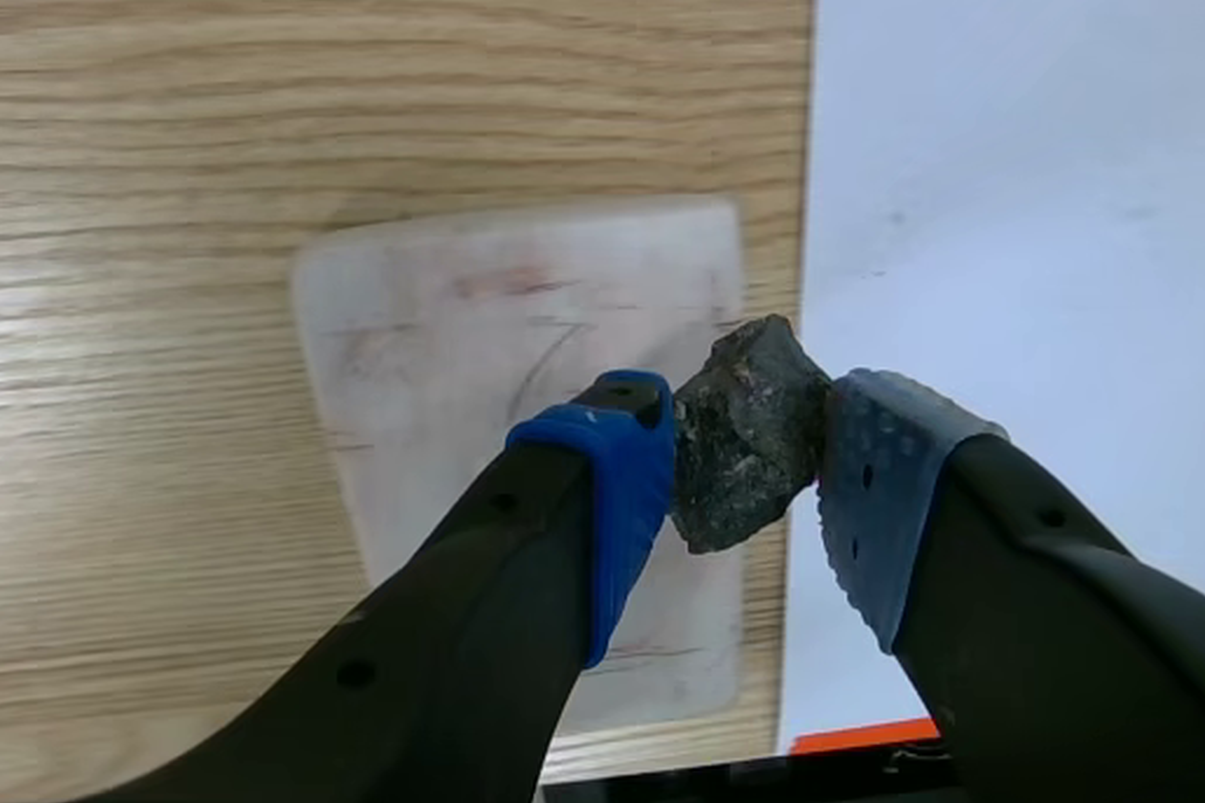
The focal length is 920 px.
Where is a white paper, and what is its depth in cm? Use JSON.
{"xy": [1096, 153], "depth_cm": 13.6}
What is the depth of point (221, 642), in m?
0.16
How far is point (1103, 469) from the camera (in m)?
0.17
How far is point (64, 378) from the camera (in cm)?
13.3
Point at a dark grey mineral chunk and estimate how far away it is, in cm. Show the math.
Location: (747, 410)
Edge pixels: (749, 533), (753, 320)
Apparent size = sqrt((753 - 749)**2 + (533 - 320)**2) = 213 px
Actual size ~ 3.4 cm
Distance = focal length * actual size / apparent size = 920 * 3.4 / 213 = 14.7 cm
